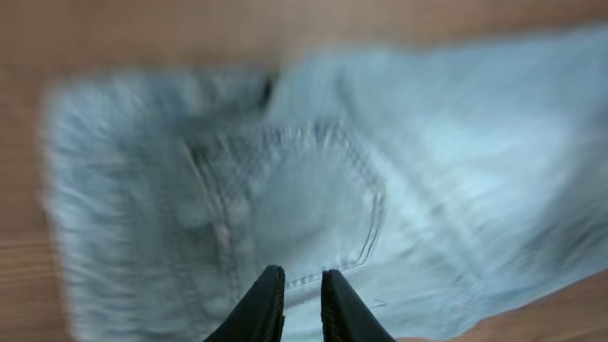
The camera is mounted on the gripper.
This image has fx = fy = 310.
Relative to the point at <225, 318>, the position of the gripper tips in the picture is higher.
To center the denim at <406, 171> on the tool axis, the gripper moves 8.3 cm right and 3.9 cm down.
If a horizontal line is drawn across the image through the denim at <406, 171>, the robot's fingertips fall below it.
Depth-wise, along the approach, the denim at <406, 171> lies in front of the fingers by 15.7 cm.
